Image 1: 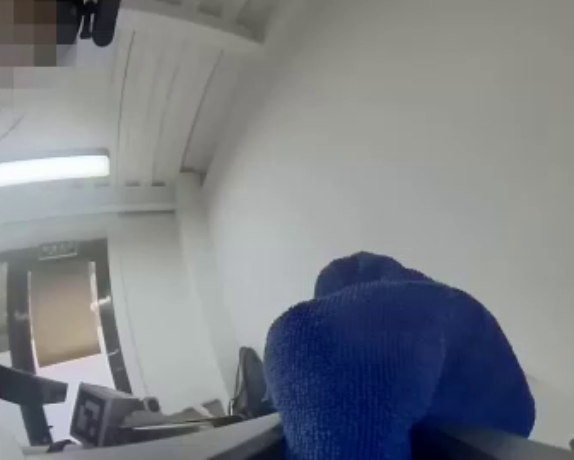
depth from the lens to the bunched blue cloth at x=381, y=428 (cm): 5.8
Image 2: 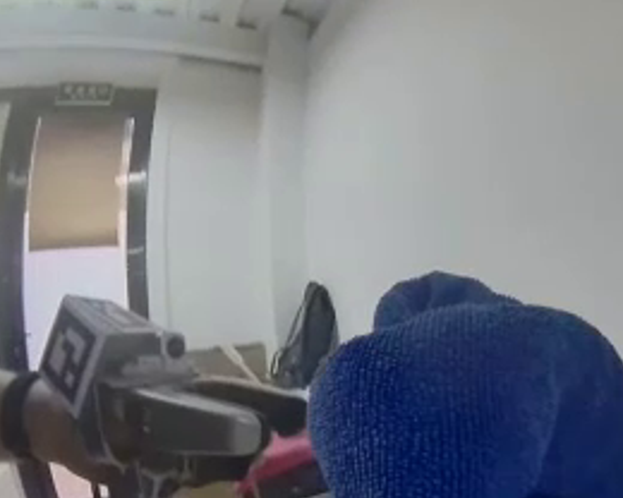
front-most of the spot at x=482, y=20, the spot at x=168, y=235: spot at x=482, y=20
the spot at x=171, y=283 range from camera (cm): 193.0
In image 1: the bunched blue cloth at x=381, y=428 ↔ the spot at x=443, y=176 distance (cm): 53.1
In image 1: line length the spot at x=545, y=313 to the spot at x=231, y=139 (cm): 168.9
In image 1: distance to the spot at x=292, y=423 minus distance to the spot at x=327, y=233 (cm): -74.1
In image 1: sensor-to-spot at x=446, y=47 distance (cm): 46.4
